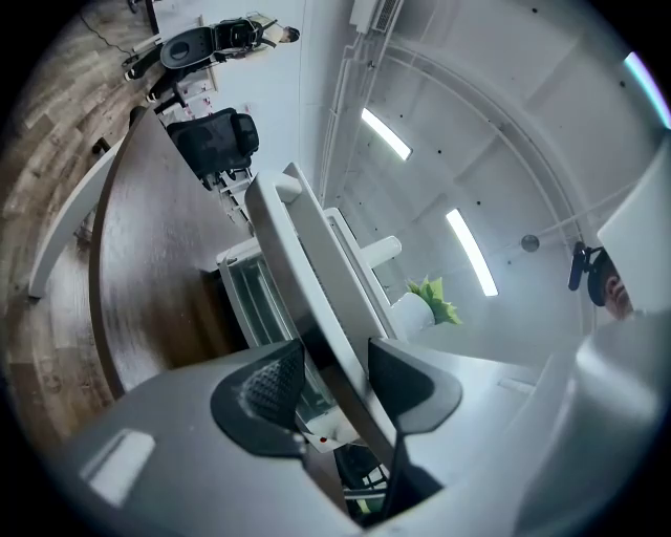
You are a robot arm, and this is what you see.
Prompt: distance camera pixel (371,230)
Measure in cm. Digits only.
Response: 498.0

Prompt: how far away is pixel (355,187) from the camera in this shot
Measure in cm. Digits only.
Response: 467.5

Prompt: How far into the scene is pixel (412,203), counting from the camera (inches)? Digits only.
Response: 123.4

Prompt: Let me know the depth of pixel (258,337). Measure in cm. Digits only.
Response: 24.8

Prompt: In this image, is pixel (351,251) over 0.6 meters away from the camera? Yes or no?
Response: no

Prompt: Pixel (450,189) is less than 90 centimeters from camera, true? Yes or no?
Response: no

